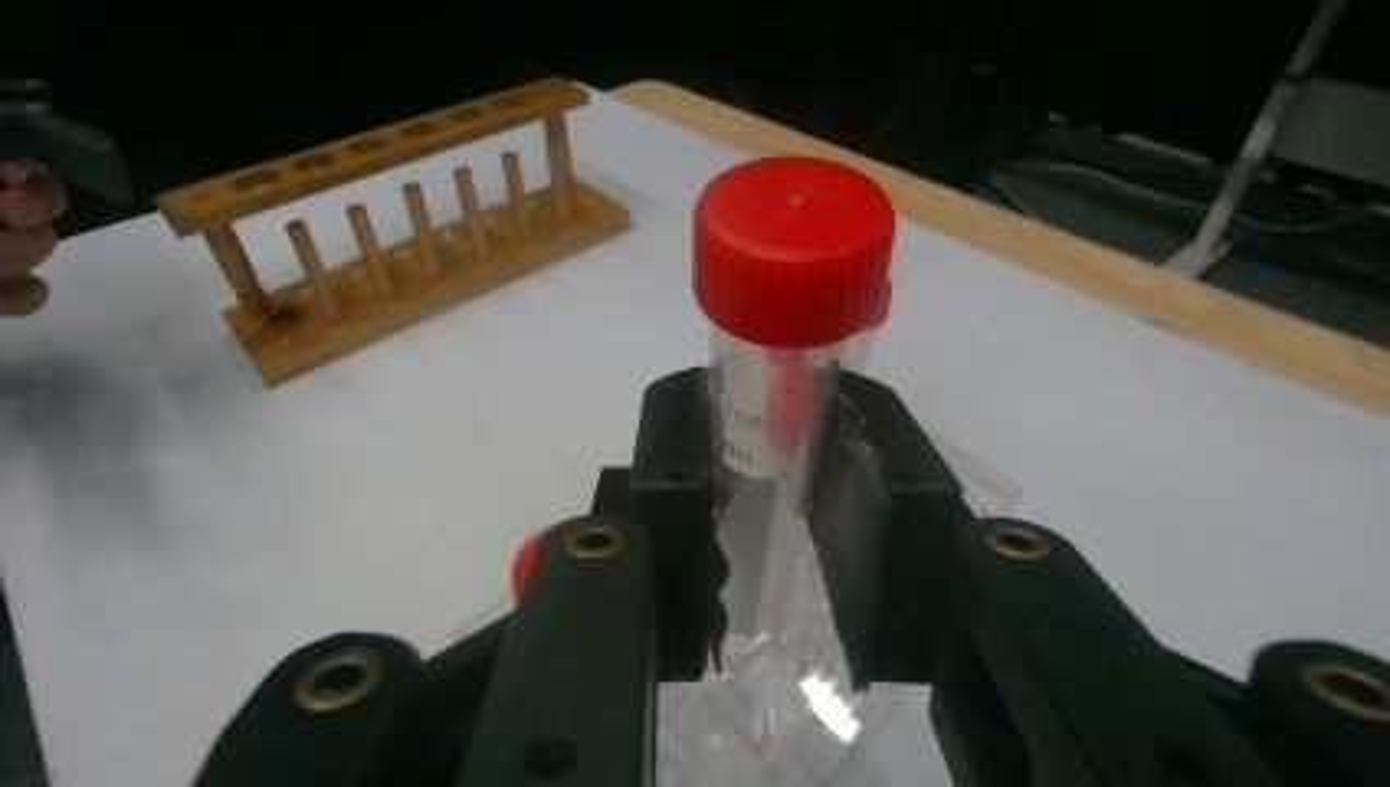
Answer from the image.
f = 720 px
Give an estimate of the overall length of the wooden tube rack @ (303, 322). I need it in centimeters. Approximately 20.0 centimeters.
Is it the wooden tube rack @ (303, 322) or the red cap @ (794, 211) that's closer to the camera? The red cap is closest.
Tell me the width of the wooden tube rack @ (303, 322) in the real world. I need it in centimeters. Close to 10.4 centimeters.
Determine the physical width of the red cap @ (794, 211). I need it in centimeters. That'd be about 1.6 centimeters.
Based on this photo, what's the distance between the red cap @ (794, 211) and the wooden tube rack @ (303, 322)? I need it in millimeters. Roughly 398 millimeters in a straight line.
